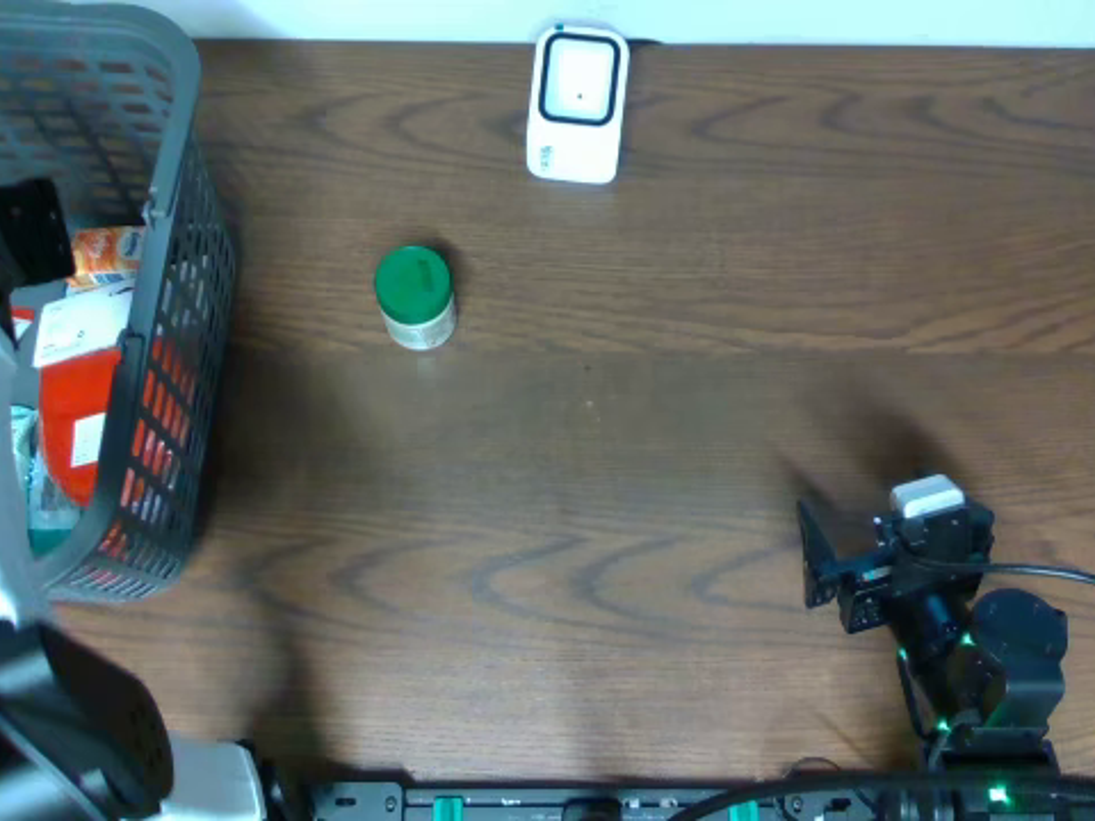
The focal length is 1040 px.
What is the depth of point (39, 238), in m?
0.68
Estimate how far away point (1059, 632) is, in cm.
62.7
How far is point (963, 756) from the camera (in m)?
0.68
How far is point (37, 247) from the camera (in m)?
0.68
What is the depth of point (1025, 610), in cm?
63.7
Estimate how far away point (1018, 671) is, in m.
0.61
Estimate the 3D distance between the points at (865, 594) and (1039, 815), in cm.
17.4
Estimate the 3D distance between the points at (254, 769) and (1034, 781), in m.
0.50
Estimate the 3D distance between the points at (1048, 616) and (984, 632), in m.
0.04
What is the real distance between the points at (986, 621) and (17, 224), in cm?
65.8
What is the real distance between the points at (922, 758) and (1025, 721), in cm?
7.6
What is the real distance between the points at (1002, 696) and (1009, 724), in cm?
3.7
